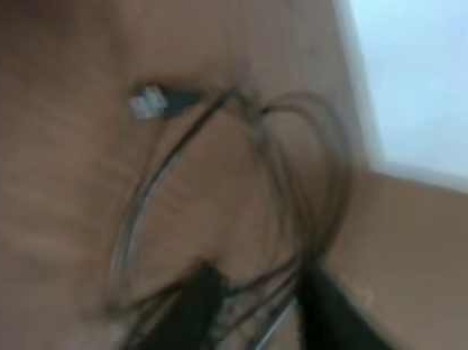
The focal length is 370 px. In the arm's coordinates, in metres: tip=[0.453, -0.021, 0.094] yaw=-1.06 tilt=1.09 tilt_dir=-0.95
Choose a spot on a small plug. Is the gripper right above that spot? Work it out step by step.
Small plug: pixel (147, 102)
Where the gripper would land: (16, 187)
Error right in the picture ~ 0.073 m
Error up in the picture ~ 0.019 m
Picture right, in the arm's axes = (cos(yaw), sin(yaw)) = (cos(-1.06), sin(-1.06)) = (0.489, -0.872)
Picture up, in the arm's axes = (-sin(yaw), cos(yaw)) = (0.872, 0.489)
Move = error right * picture right + error up * picture up = 0.073 * (0.489, -0.872) + 0.019 * (0.872, 0.489) = (0.052, -0.054) m
New position = tip + move = (0.453, -0.021) + (0.052, -0.054) = (0.505, -0.075) m
Length of the move = sqrt(0.052**2 + (-0.054)**2) = 0.075 m
Lined up (within 0.02 m)? 0.075 >= 0.02, so no
